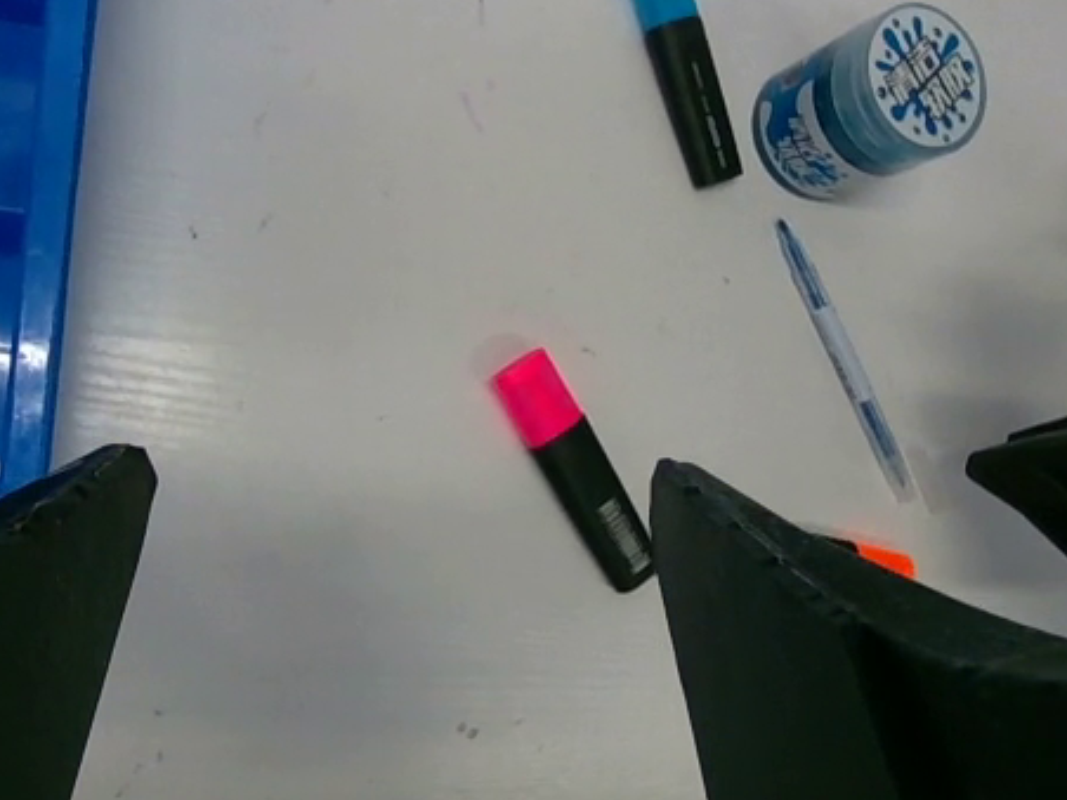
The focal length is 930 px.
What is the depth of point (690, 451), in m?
0.40
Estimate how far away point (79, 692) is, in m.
0.12
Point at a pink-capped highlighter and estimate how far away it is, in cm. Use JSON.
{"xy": [551, 421], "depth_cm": 36.5}
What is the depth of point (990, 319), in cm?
46.3
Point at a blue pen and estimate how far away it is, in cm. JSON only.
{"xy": [806, 279], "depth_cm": 42.8}
